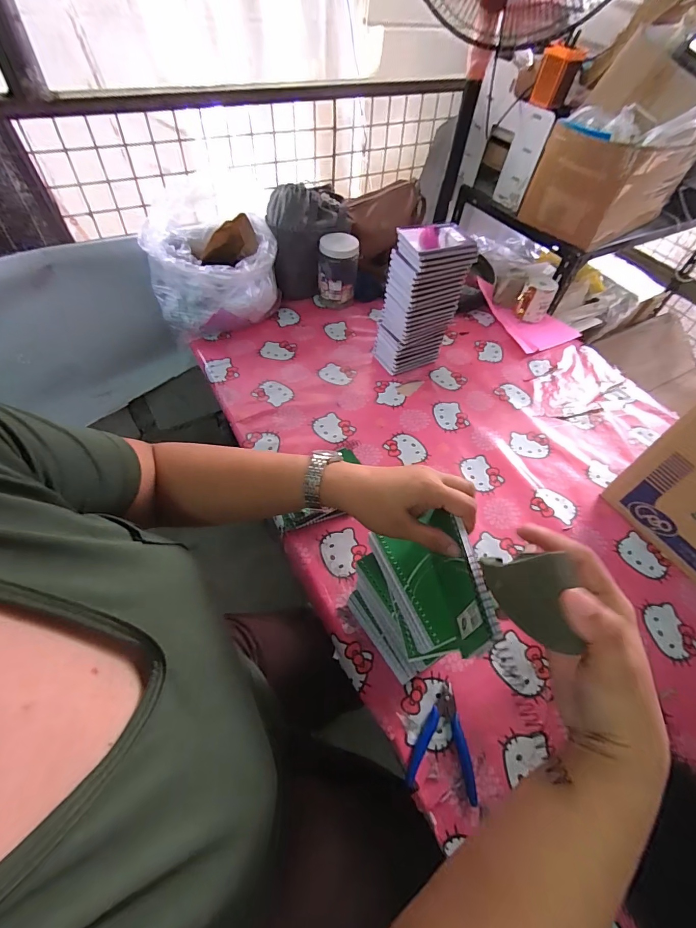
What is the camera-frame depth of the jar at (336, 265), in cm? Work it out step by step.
Edge pixels: (339, 232), (336, 307)
True size across the view: about 19.9 cm
Size in the image = sqrt((339 - 336)^2 + (307 - 232)^2) = 75 px
Focal length: about 390 px
Distance = focal length * true size / size in the image = 390 * 19.9 / 75 = 103.5 cm
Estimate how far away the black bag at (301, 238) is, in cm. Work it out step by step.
Edge pixels: (303, 183), (303, 299)
True size across the view: about 30.0 cm
Size in the image = 299 - 183 = 116 px
Distance = focal length * true size / size in the image = 390 * 30.0 / 116 = 100.9 cm
